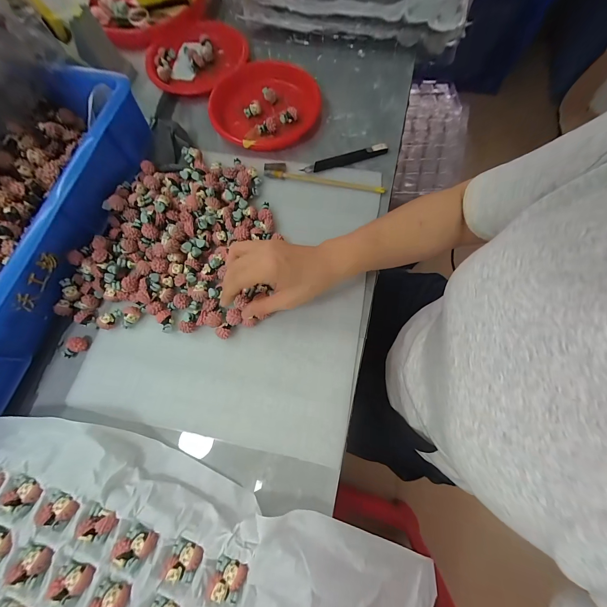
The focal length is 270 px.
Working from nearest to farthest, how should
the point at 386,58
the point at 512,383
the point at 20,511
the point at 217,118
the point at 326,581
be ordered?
the point at 512,383
the point at 326,581
the point at 20,511
the point at 217,118
the point at 386,58

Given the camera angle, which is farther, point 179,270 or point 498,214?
point 179,270

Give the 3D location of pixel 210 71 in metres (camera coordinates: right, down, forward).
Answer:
(-0.176, -0.438, 0.505)

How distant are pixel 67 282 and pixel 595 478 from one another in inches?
20.84

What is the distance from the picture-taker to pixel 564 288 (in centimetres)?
18.1

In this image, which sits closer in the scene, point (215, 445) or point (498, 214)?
point (498, 214)

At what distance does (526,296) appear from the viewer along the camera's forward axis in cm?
20.3

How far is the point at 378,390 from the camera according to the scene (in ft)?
1.510

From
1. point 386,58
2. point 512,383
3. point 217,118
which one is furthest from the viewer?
point 386,58

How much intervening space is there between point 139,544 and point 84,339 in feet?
0.800

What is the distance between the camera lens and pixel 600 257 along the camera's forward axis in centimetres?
16.6

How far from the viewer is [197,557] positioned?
255mm

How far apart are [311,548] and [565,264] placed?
1.068ft

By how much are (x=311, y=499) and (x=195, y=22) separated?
2.600ft

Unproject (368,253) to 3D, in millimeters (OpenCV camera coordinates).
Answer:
(72, -54, 293)

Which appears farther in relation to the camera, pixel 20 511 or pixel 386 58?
pixel 386 58

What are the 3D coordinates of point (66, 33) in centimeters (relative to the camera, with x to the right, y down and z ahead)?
(-38.7, -44.2, 43.6)

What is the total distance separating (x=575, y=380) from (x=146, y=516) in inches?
14.94

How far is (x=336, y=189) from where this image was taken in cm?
40.1

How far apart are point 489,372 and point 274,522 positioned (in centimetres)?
23.8

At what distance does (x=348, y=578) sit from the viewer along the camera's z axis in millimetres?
254

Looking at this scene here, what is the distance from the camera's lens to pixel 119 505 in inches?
10.68

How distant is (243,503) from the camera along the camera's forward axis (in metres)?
0.286
